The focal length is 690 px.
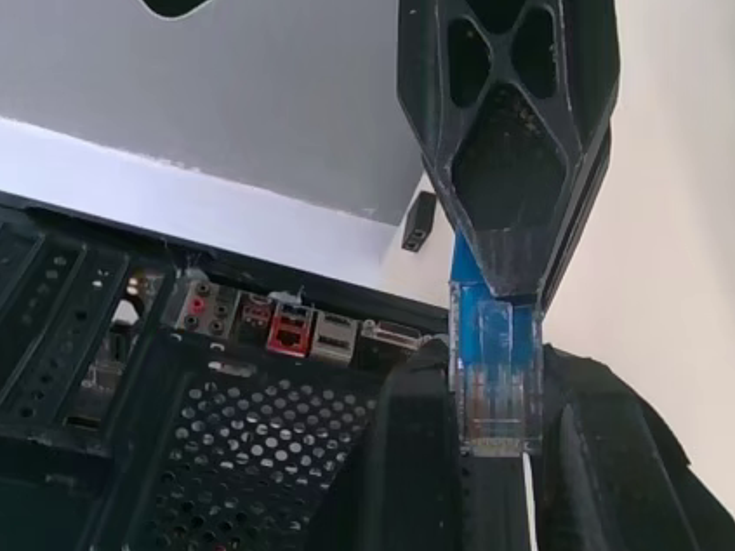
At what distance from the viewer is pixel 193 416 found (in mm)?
286

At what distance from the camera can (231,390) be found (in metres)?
0.30

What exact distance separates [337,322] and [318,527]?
0.28 m

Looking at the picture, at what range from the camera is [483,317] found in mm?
85

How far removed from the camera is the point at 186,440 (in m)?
0.28

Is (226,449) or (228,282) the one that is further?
(228,282)

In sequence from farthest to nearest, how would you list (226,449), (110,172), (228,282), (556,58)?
(110,172), (228,282), (226,449), (556,58)

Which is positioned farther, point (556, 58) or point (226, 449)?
point (226, 449)

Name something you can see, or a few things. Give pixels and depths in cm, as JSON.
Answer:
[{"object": "plug", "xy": [490, 379], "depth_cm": 8.3}]

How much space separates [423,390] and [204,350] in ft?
0.81

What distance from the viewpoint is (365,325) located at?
34.8cm

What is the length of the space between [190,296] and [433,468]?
11.13 inches

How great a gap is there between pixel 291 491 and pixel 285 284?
11.7 cm

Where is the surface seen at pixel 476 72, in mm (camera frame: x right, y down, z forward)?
(13, -24, 81)

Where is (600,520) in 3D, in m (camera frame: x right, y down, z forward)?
(0.022, 0.023, 0.061)

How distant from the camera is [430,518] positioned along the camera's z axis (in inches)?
2.45

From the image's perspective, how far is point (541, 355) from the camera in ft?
0.27

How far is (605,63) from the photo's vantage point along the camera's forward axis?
0.254 ft
